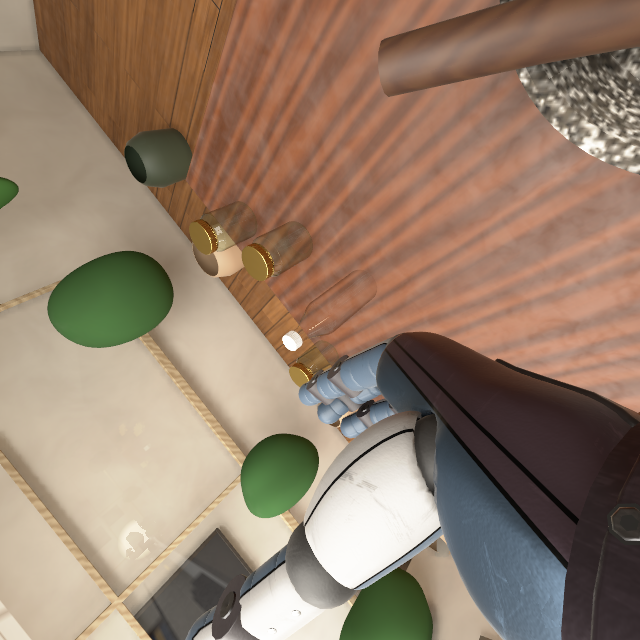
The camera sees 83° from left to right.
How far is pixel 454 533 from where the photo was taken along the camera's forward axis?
0.06 metres

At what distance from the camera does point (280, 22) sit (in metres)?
0.55

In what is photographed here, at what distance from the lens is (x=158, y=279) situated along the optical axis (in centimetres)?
180.5

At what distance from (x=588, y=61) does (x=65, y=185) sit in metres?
2.82

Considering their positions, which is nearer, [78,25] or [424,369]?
[424,369]

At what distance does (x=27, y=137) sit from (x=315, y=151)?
2666 mm

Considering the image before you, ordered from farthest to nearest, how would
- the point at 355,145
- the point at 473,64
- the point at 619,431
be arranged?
the point at 355,145 > the point at 473,64 > the point at 619,431

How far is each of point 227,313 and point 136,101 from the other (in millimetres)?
1397

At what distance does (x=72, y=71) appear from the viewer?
8.084 ft

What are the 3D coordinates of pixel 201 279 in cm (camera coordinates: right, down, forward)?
(-83.3, -28.5, 254.7)

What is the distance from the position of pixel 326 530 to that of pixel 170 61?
234.2 centimetres

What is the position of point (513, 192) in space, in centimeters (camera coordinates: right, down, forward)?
(25.2, -16.6, 47.1)

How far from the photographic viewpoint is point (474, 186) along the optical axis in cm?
49.8

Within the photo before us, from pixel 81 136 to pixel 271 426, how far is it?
7.814 ft

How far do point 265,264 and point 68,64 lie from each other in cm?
289.7

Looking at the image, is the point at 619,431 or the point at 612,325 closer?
the point at 619,431

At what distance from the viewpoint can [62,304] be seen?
158.2 cm

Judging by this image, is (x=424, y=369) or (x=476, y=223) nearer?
(x=424, y=369)

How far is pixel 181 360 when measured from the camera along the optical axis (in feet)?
7.46

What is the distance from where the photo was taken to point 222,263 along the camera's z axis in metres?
2.10

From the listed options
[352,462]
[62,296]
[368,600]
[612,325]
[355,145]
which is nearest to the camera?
[352,462]

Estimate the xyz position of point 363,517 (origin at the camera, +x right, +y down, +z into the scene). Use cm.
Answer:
(0.9, 3.9, 7.2)

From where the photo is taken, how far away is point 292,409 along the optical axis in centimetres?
251.9
